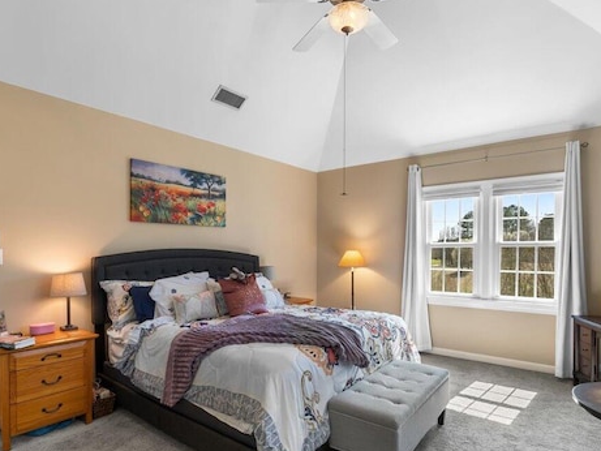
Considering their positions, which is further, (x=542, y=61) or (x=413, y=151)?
(x=413, y=151)

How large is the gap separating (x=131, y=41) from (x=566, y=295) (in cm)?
500

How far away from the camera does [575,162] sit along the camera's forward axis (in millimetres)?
4110

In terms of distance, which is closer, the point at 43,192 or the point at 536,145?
the point at 43,192

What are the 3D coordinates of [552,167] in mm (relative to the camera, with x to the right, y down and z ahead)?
(2809, -638, 4331)

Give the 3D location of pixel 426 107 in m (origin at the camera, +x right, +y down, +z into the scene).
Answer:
(1.52, -1.42, 4.62)

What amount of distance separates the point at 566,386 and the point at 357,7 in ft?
13.5

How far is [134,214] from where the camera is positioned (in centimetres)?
368

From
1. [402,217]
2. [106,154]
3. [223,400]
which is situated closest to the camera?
[223,400]

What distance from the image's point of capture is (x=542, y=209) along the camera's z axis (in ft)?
14.7

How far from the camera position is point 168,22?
323cm

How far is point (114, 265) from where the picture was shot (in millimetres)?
3375

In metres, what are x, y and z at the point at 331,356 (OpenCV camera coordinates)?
(0.20, 0.86, 2.36)

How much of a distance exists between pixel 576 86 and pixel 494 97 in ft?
2.35

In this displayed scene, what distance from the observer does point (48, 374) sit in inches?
100

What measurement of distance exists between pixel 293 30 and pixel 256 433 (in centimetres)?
368

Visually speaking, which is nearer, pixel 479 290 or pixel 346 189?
pixel 479 290

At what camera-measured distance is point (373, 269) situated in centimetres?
555

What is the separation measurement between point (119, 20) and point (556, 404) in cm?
505

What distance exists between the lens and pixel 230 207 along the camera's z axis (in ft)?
15.4

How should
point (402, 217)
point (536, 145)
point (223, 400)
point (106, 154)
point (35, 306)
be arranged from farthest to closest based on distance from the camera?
point (402, 217) → point (536, 145) → point (106, 154) → point (35, 306) → point (223, 400)

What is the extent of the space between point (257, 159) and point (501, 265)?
3422 millimetres

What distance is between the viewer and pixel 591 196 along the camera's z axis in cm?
412
